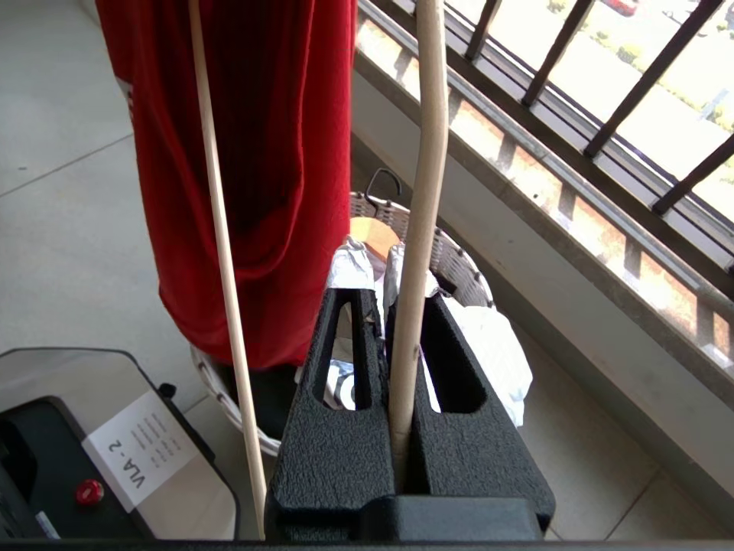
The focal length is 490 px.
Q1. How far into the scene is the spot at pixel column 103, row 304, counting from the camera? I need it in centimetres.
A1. around 92.3 centimetres

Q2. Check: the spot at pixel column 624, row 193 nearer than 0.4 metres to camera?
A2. no

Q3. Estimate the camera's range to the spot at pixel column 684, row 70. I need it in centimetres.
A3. around 67.6 centimetres

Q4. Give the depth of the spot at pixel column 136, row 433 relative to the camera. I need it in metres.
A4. around 0.583 metres

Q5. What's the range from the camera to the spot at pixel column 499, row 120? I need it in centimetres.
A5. around 87.9 centimetres

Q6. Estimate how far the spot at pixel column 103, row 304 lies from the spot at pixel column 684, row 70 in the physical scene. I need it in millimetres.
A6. around 1014 millimetres

